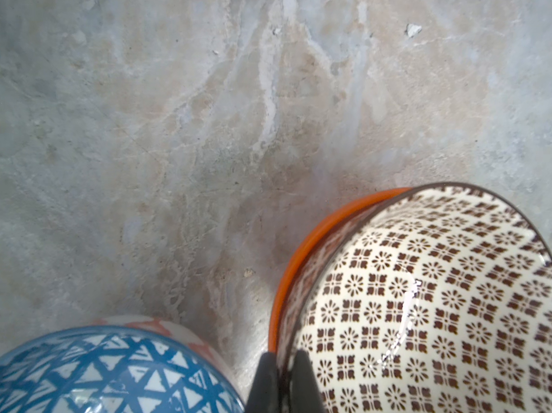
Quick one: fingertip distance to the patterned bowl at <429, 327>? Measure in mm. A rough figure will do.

~86 mm

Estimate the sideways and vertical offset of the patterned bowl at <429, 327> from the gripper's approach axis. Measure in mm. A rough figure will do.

right by 71 mm; down by 30 mm

